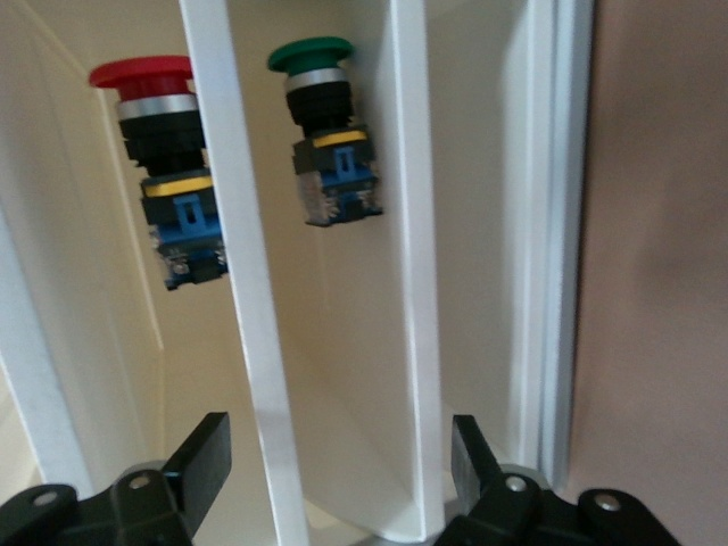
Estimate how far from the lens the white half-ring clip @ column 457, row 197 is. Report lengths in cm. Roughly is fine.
not in this picture

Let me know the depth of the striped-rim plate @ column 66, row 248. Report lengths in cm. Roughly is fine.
not in the image

